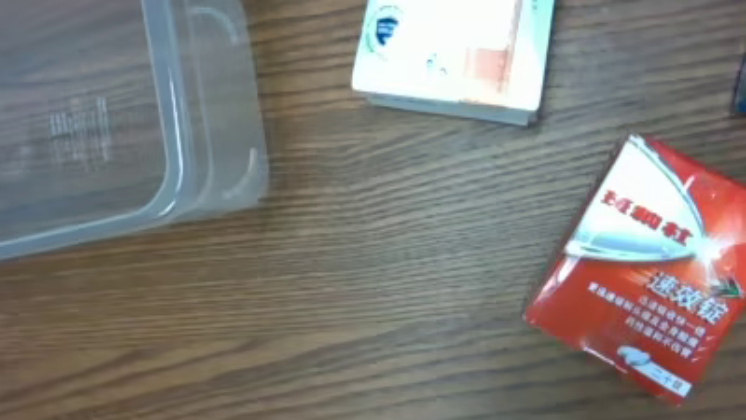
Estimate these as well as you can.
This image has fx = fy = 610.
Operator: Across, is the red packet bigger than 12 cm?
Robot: No.
